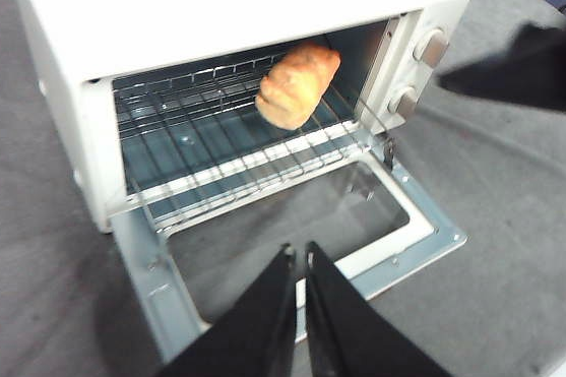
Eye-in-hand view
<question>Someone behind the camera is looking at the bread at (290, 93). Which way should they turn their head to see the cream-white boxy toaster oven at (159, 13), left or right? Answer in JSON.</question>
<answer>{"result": "left"}</answer>
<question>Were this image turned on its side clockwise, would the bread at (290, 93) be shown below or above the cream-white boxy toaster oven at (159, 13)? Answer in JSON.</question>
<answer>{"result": "below"}</answer>
